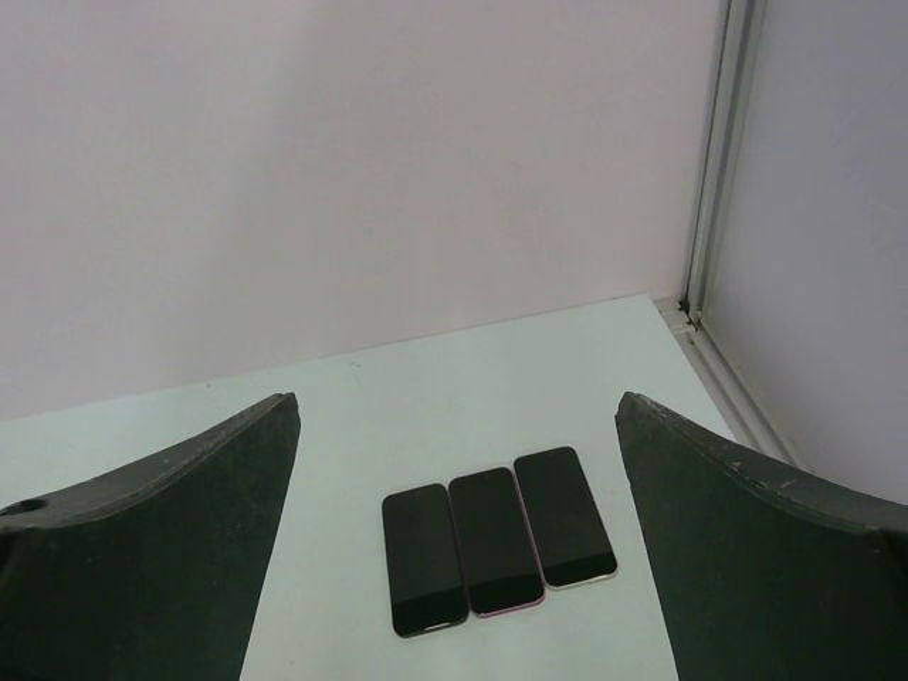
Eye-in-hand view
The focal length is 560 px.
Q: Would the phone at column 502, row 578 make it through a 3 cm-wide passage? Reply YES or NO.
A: NO.
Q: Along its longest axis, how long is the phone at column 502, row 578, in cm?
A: Around 14 cm, longest side.
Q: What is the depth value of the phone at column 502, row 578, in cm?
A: 51 cm.
